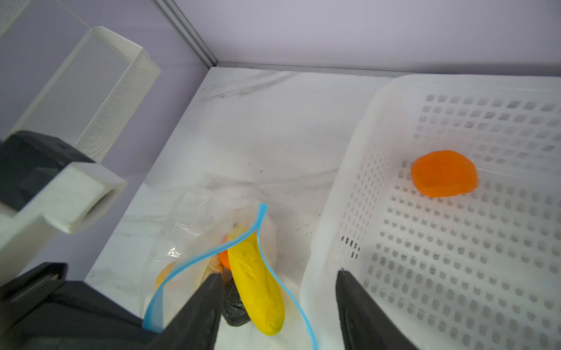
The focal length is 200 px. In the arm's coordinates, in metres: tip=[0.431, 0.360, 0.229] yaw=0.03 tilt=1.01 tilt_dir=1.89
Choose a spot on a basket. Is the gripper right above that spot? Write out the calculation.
Basket: pixel (364, 197)
Where the gripper would land: (324, 279)
Gap right in the image ~ 0.049 m
Gap up in the image ~ 0.081 m
Image right, in the arm's axes = (cos(yaw), sin(yaw)) = (cos(0.03), sin(0.03)) = (1.000, 0.030)
Image up, in the arm's axes = (-sin(yaw), cos(yaw)) = (-0.030, 1.000)
Move = gap right * image right + gap up * image up = 0.049 * (1.000, 0.030) + 0.081 * (-0.030, 1.000) = (0.047, 0.082) m
Target = tip + move = (0.431, 0.360) + (0.047, 0.082) = (0.478, 0.442) m
Length of the move = sqrt(0.047**2 + 0.082**2) = 0.095 m
Lined up (within 0.02 m)? 0.095 >= 0.02, so no
